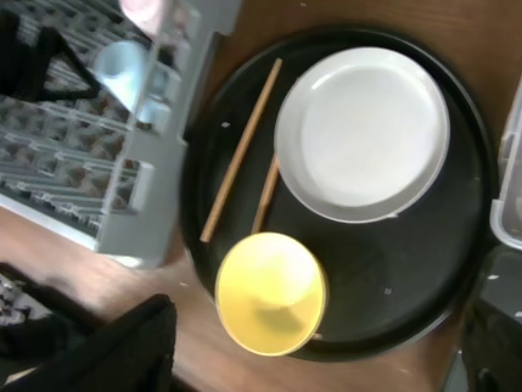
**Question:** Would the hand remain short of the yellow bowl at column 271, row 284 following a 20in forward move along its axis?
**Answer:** Nope

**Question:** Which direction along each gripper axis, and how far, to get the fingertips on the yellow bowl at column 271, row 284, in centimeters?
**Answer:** 5.0 to the left, 22.6 down, 27.7 forward

